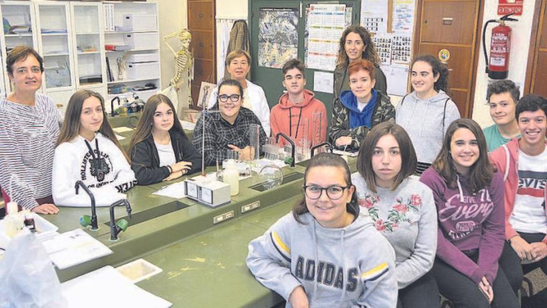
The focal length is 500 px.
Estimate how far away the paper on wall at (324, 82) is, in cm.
582.8
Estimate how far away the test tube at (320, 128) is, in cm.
335.0
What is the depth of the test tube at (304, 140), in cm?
322.5
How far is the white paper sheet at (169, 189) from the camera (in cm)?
268.0
